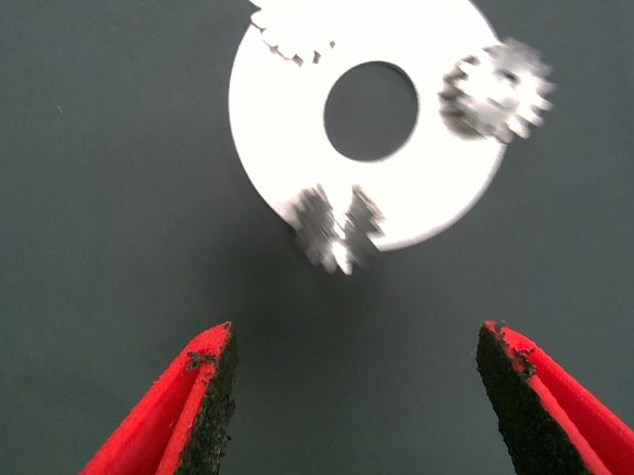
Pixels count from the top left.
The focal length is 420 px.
- What is the distance between the camera and the shiny round disc at (296, 143)?
a) 4 inches
b) 8 inches
c) 2 inches
- b
- What is the distance between the camera and the spot at (332, 293)?
a) 5 inches
b) 9 inches
- b
- What is the distance between the camera and the spot at (118, 124)?
a) 2 inches
b) 8 inches
c) 17 inches
d) 4 inches
- b
